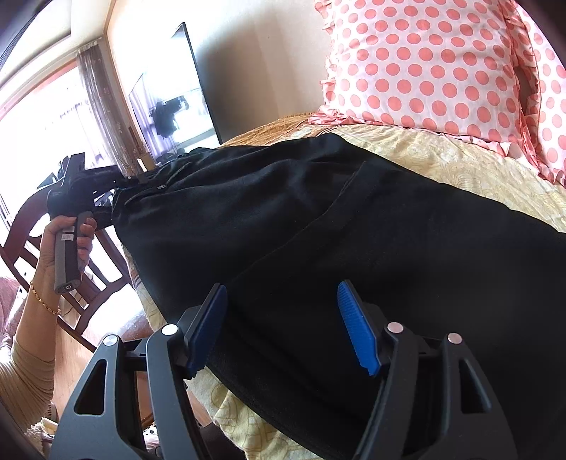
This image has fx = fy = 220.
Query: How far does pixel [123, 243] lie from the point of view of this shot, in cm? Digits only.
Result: 20.7
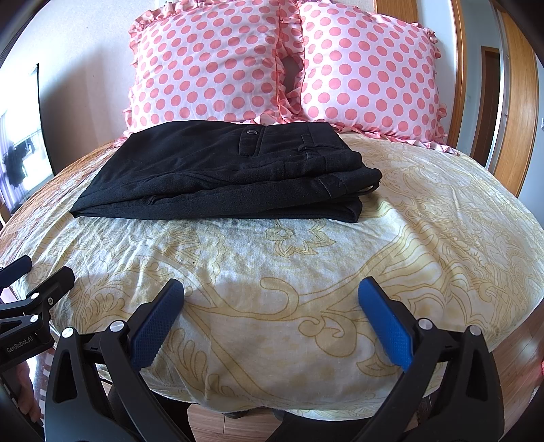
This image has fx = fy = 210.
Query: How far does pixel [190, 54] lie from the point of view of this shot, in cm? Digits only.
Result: 35.9
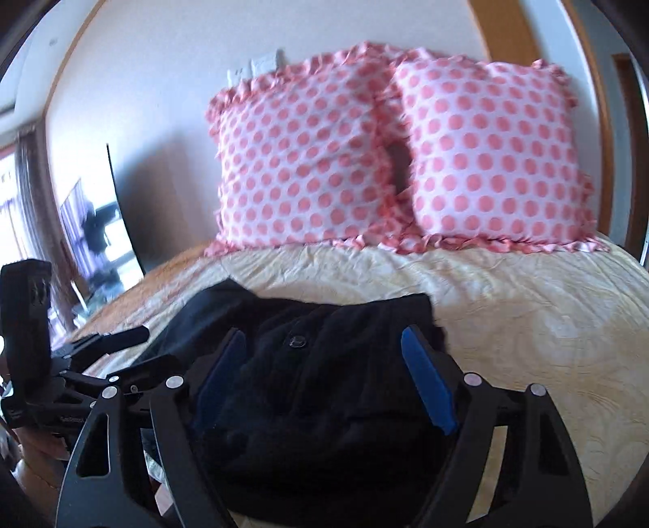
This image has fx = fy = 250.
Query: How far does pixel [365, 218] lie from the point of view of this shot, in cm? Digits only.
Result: 46.2
